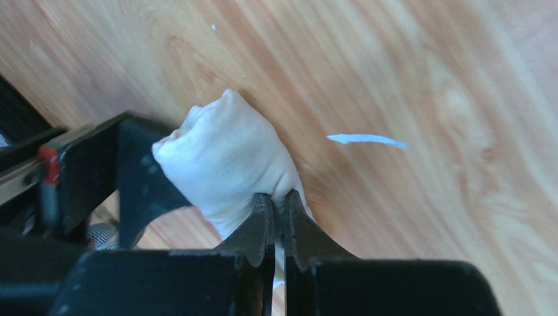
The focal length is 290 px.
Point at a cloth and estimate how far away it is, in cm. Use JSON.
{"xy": [224, 159], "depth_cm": 12.5}
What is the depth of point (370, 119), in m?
0.113
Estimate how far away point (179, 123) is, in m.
0.171
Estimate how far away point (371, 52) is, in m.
0.099
